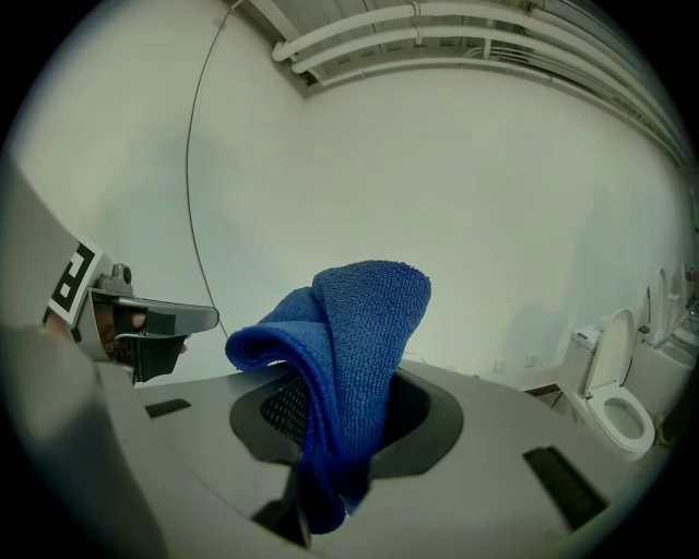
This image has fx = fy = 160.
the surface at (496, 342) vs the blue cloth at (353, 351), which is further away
The surface at (496, 342) is more distant.
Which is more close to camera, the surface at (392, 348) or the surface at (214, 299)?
Pretty sure it's the surface at (392, 348).
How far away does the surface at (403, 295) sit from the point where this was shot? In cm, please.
Depth: 8.1 cm.
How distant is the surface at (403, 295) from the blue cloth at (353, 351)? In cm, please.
Around 3.7 cm.
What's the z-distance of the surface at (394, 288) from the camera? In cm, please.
I'd estimate 8.1 cm.
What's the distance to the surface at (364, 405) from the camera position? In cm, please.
6.6 cm.
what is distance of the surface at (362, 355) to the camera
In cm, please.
Somewhere near 6.7 cm.
